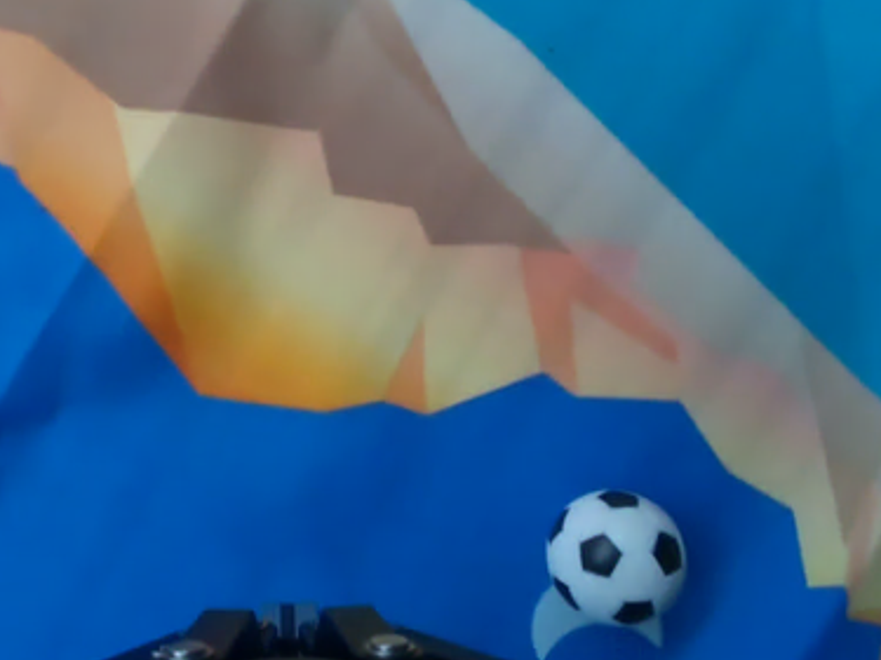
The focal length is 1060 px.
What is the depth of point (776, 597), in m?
0.303
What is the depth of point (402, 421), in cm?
30.7
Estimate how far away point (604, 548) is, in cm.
27.6
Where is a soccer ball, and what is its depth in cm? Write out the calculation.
Position in the image: (616, 550)
Edge pixels: (548, 557), (684, 557)
Size in pixels = 684 - 548 = 136 px
Actual size ≈ 3.4 cm
Depth = focal length × actual size / size in pixels = 1060 × 3.4 / 136 = 26.5 cm
